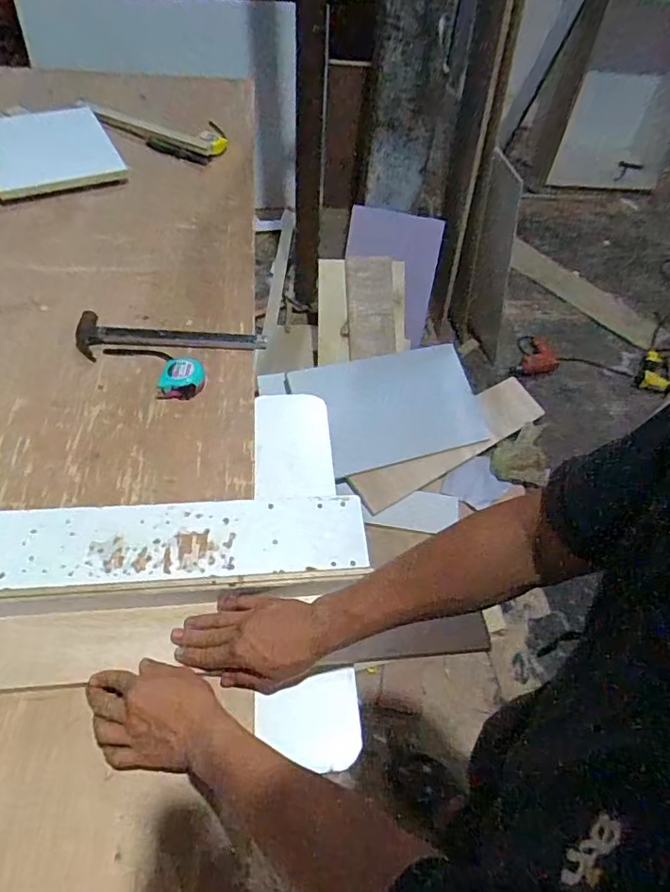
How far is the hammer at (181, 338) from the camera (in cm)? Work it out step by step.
Edges: (78, 321), (264, 348)
Real span across the view ~ 32.1 cm
Span in the image = sqrt((264 - 78)**2 + (348 - 321)**2) = 188 px
Focal length ~ 540 px
Depth = focal length * real span / span in the image = 540 * 32.1 / 188 = 92.2 cm
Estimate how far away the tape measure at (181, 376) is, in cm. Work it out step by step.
Edges: (158, 380), (205, 380)
Real span across the view ~ 7.6 cm
Span in the image = 205 - 158 = 47 px
Depth = focal length * real span / span in the image = 540 * 7.6 / 47 = 87.3 cm
